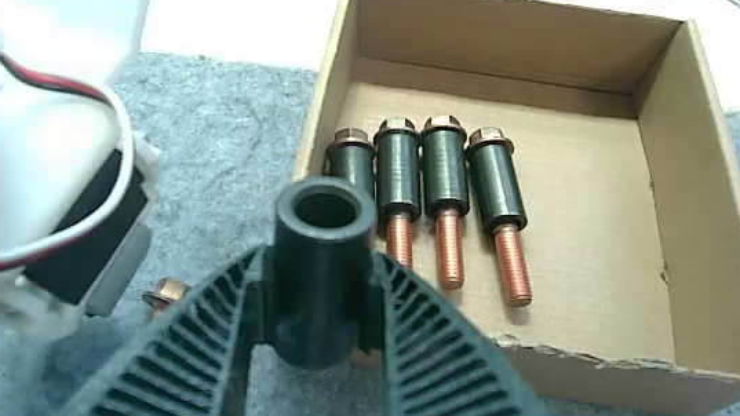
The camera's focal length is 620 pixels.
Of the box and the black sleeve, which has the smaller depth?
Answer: black sleeve
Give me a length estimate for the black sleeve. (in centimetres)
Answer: 3.8
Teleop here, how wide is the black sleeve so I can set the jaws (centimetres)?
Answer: 1.7
